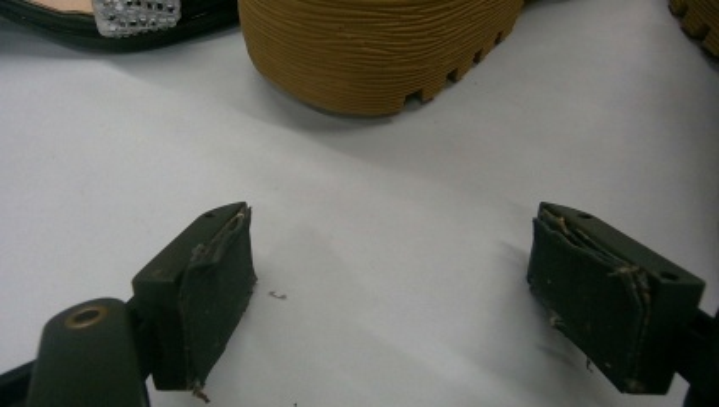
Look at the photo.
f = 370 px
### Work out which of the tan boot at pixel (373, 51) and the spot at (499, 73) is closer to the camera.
tan boot at pixel (373, 51)

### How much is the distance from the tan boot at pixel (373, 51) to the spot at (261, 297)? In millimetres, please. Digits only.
80

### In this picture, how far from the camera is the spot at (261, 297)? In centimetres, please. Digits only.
10.2

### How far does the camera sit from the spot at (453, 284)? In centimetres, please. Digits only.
10.4

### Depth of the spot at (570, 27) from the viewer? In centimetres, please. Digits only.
17.1

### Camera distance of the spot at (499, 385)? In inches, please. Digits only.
3.5

